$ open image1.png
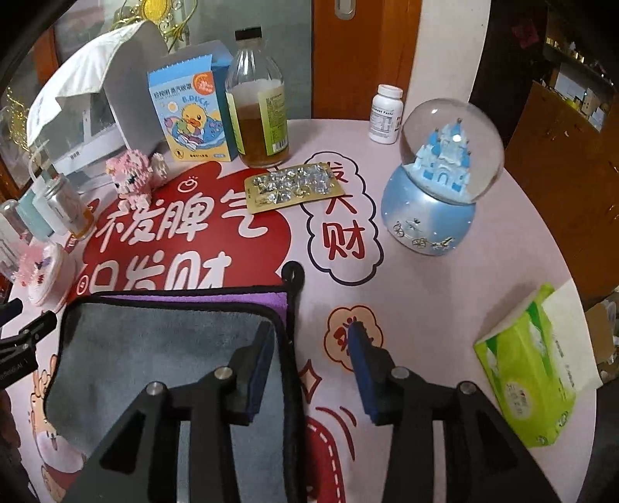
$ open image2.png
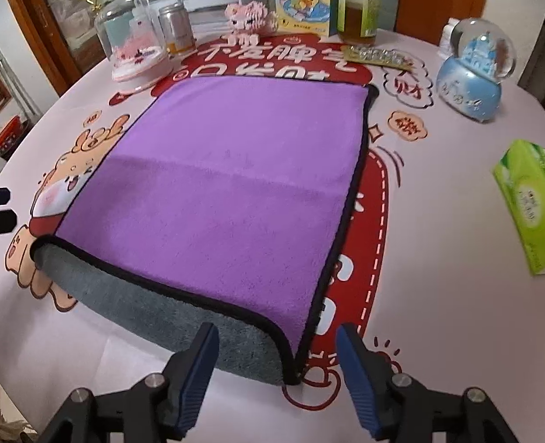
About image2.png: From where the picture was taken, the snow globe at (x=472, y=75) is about 24.1cm away.
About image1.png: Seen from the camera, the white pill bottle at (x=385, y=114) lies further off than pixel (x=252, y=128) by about 5.6cm.
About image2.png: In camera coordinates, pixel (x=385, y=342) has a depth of 16.3cm.
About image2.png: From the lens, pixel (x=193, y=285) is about 19.2cm away.
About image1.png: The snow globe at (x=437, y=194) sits 17.8cm from the camera.
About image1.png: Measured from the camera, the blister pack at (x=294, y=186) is 27.7cm away.
